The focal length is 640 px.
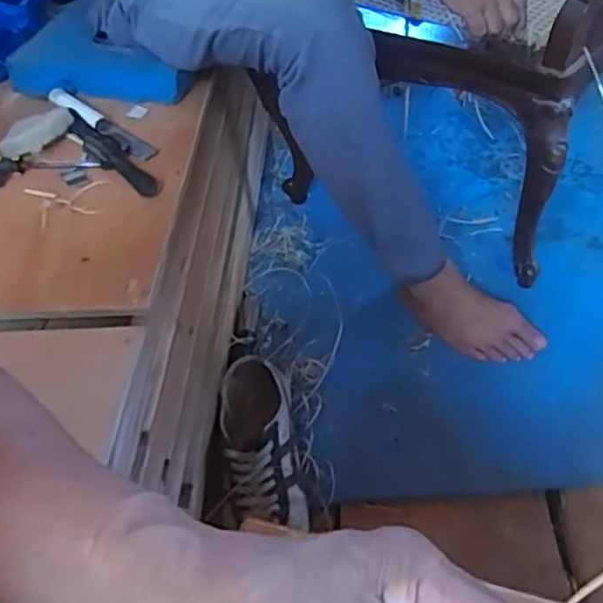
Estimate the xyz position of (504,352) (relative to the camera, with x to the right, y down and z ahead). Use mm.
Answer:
(288, 67, 891)

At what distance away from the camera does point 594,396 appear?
83.6 cm

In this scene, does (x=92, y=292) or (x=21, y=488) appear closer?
(x=21, y=488)

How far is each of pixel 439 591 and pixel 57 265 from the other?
577 millimetres

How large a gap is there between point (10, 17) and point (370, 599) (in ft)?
2.824

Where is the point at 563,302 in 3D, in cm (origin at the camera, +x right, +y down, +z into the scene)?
(40.4, -0.1, 94.3)

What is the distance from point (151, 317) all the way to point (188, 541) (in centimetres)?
44.6

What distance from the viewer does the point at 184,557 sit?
25.3 centimetres

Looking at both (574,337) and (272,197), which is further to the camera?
(272,197)

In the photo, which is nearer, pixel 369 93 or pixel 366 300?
pixel 369 93

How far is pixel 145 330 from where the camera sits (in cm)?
67.2

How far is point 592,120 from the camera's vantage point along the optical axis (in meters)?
1.139

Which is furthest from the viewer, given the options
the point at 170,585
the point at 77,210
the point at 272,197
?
the point at 272,197

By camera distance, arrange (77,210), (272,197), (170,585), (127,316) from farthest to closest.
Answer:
(272,197), (77,210), (127,316), (170,585)

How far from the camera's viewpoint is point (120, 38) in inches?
34.02

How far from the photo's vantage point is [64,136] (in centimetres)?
82.2

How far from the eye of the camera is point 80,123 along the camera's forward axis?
0.835m

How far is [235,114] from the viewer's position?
102.8 cm

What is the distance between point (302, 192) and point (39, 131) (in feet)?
1.518

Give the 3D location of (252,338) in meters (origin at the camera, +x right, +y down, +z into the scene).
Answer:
(-0.058, 0.041, 0.948)

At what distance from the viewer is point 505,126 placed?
4.016 ft

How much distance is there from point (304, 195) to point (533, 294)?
43.7cm

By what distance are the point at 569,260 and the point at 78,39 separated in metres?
0.782
